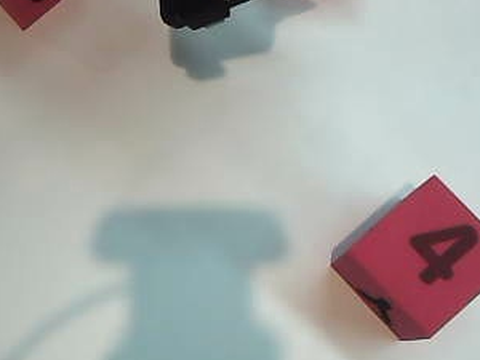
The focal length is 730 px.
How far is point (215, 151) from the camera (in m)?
0.365
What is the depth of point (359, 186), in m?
0.362
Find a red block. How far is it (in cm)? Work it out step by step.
Position in the image: (431, 256)
Edges: (384, 218), (463, 306)
Size in pixels = sqrt((463 - 384)**2 + (306 - 218)**2) = 118 px
True size ~ 4.9 cm
Distance from the camera = focal length * true size / size in pixels = 730 * 4.9 / 118 = 30.3 cm
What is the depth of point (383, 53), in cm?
37.0
